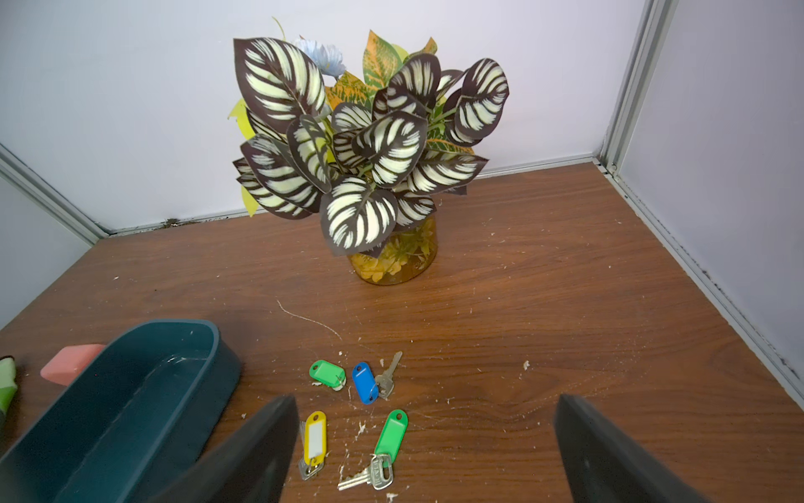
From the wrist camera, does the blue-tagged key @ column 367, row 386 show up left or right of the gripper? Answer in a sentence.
Compared with the jaws, the blue-tagged key @ column 367, row 386 is off to the left.

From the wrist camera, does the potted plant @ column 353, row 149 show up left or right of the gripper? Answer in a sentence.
Compared with the jaws, the potted plant @ column 353, row 149 is off to the left.

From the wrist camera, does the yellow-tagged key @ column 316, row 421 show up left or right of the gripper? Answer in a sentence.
Compared with the jaws, the yellow-tagged key @ column 316, row 421 is off to the left.

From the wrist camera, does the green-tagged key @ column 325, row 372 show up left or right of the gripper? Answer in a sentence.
Compared with the jaws, the green-tagged key @ column 325, row 372 is off to the left.

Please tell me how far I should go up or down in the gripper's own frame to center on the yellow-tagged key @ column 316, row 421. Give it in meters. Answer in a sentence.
For the arm to point straight at the yellow-tagged key @ column 316, row 421, its up/down shift in the gripper's frame is 0.206 m down.

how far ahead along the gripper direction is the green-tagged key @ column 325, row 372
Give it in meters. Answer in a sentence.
In the pointing direction, the distance still to close between the jaws and the green-tagged key @ column 325, row 372 is 0.184 m.

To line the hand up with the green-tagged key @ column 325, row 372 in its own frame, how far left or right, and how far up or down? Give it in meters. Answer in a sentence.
To line the gripper up with the green-tagged key @ column 325, row 372 in its own frame, it should move 0.114 m left and 0.189 m down.

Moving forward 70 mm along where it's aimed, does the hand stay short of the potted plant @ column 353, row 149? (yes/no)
Yes.

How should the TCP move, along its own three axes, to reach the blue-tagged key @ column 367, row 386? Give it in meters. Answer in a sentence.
In the gripper's frame, the offset from the fingertips to the blue-tagged key @ column 367, row 386 is 0.059 m left, 0.187 m down and 0.164 m forward.

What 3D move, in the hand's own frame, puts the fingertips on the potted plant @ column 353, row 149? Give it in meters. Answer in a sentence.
Using the gripper's own axes, the move from the fingertips to the potted plant @ column 353, row 149 is 0.048 m left, 0.059 m up and 0.156 m forward.

